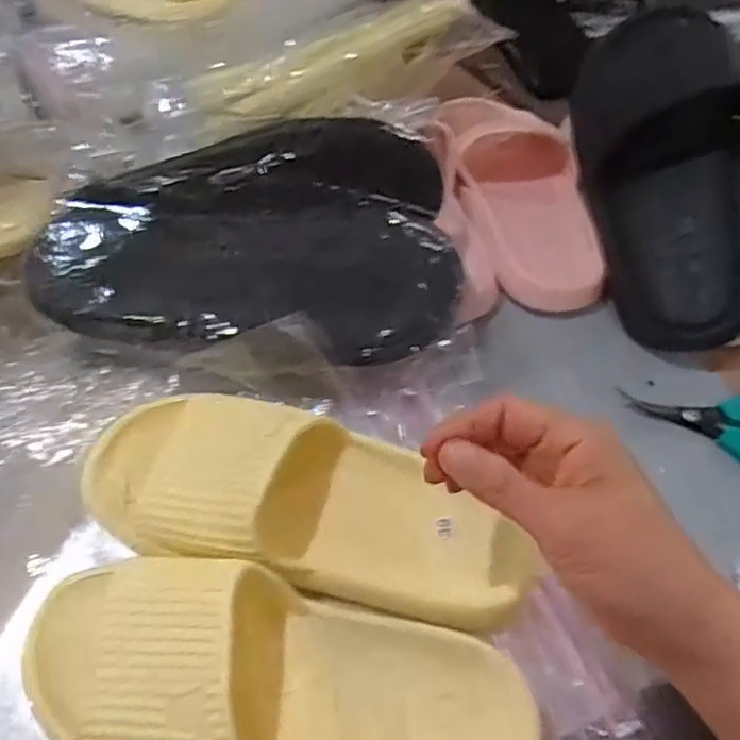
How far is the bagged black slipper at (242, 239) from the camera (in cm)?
45.5
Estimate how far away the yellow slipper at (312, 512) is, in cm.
38.1
